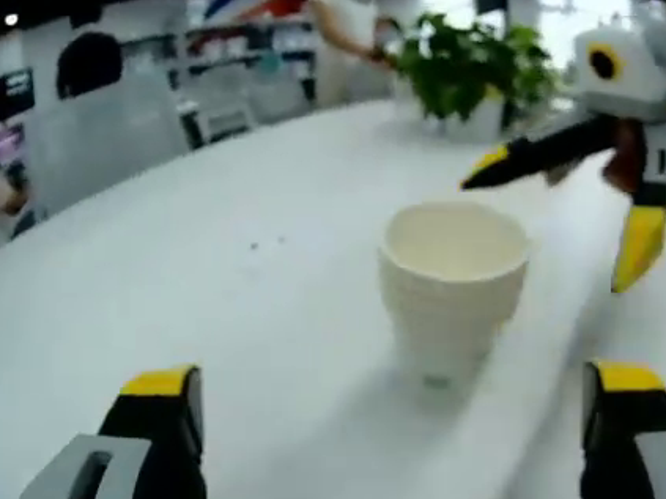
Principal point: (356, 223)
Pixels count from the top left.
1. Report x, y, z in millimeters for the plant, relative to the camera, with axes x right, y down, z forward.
(157, -324, 615)
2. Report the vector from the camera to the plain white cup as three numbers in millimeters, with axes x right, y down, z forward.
(26, 33, 134)
